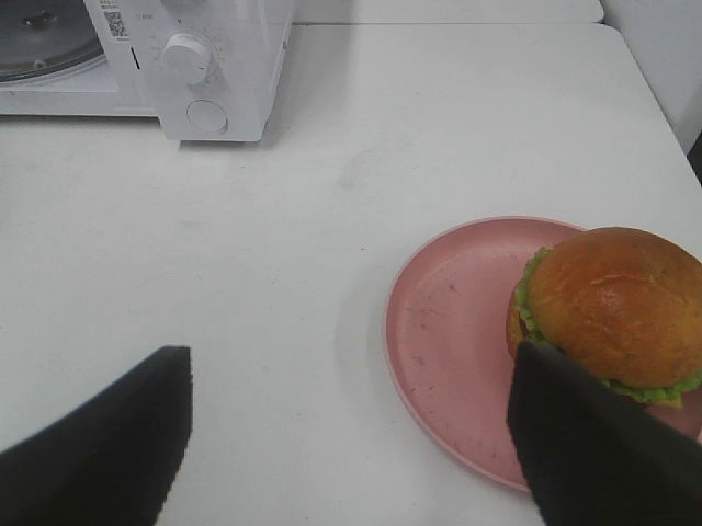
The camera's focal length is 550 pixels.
Would lining up on the burger @ (609,312) mean heading right?
1: Yes 2: No
Answer:
1: Yes
Relative to where the hand is now, is the pink plate @ (450,340) left or right?
1: right 2: left
Answer:
1: right
Robot, how far forward along the gripper's axis is the burger @ (609,312) from your fingertips?
1: 0.03 meters 2: 0.10 meters 3: 0.16 meters 4: 0.06 meters
Answer:
3: 0.16 meters
Work out how far the pink plate @ (450,340) is from the camera's viewpoint.
1: 0.21 meters 2: 0.39 meters
Answer:
2: 0.39 meters
